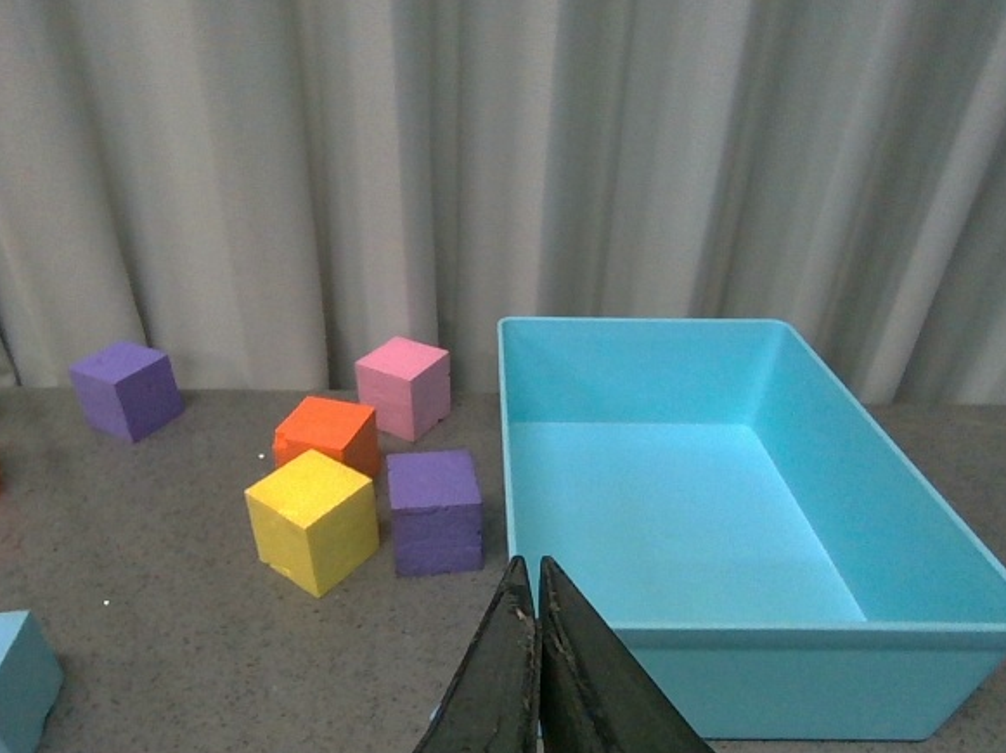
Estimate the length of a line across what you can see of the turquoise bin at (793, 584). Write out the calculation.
True size ~ 38.2 cm
Opposite edges: (524, 318), (942, 718)
Apparent size = sqrt((942 - 524)**2 + (718 - 318)**2) = 579 px
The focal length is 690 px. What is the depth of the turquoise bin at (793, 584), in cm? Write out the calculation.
Distance = focal length * true size / apparent size = 690 * 38.2 / 579 = 45.5 cm
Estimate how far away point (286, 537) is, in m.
0.432
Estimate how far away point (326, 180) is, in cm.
60.0
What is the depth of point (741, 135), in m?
0.579
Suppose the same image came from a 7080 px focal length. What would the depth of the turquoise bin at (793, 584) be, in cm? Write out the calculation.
Distance = focal length * true size / apparent size = 7080 * 38.2 / 579 = 467.1 cm
